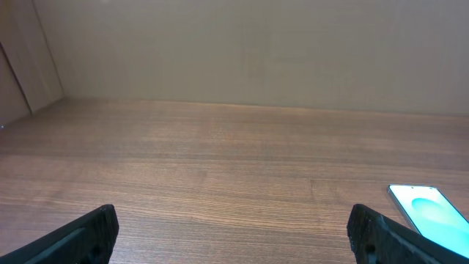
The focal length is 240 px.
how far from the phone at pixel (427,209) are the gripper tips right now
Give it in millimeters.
348 millimeters.
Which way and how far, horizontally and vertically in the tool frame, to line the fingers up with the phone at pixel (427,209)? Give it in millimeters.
Right 260 millimeters, then down 160 millimeters.
